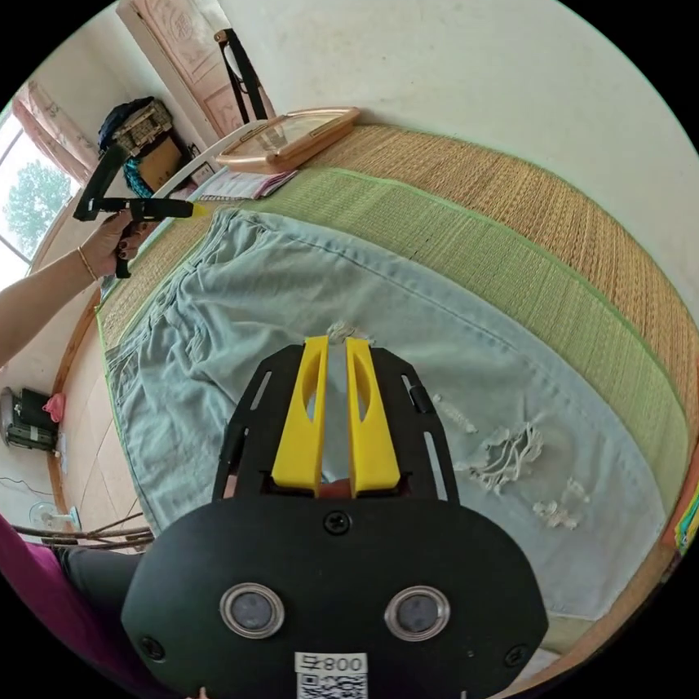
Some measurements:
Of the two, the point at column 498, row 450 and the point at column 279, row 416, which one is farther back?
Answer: point at column 498, row 450
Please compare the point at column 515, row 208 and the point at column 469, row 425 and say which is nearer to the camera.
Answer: point at column 469, row 425
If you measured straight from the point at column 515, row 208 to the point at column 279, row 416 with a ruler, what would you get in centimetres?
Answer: 45.3
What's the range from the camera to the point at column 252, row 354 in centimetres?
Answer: 24.6
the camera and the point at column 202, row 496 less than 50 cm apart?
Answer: Yep.
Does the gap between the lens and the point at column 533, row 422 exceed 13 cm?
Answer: Yep.
